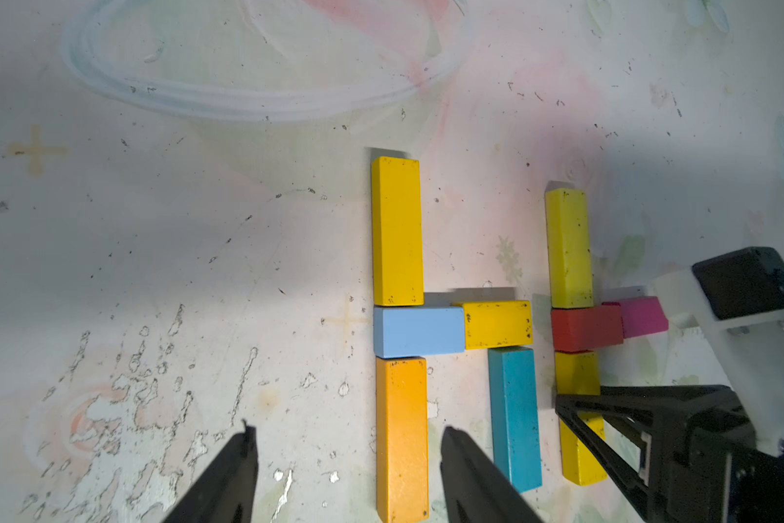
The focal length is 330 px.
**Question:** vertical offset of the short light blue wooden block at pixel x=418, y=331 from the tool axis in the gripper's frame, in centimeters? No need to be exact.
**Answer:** Down: 5 centimeters

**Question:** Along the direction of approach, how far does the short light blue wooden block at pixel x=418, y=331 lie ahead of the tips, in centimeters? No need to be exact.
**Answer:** 10 centimeters

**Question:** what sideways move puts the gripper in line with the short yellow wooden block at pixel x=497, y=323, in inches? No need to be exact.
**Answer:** Right: 4 inches

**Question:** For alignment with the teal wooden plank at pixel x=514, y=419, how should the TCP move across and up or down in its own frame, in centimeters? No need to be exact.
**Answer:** Right: 11 centimeters; down: 11 centimeters

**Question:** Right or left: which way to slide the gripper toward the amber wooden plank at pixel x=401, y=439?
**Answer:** Right

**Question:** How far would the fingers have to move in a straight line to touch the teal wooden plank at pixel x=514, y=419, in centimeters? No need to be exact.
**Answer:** 19 centimeters

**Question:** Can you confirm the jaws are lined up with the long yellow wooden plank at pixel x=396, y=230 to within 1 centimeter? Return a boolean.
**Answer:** False

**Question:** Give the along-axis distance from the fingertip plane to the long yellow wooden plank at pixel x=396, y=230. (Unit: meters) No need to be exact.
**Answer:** 0.13 meters

